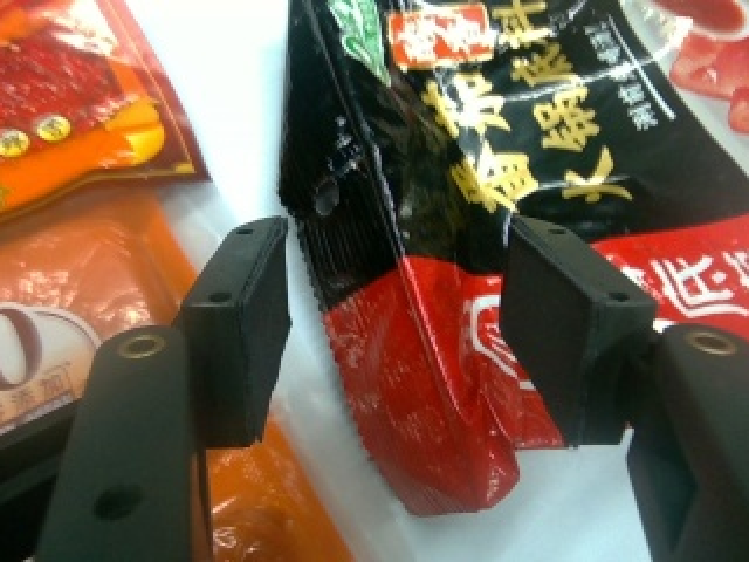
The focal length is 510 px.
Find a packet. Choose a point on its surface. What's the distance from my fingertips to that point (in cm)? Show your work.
Where the fingertips would meet: pixel (387, 259), depth ≈ 10.8 cm
Packet: pixel (502, 108), depth ≈ 15.1 cm
Ahead = object depth − fingertip depth = 15.1 − 10.8 = 4.3 cm
Right of the fingertips ≈ 3.6 cm
Down from the fingertips ≈ -4.7 cm
Distance = √(ahead² + right² + down²) = √(4.3² + 3.6² + (-4.7)²) = 7.3 cm
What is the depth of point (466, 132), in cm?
15.0
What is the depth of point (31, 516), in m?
0.064
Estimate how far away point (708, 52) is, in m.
0.145
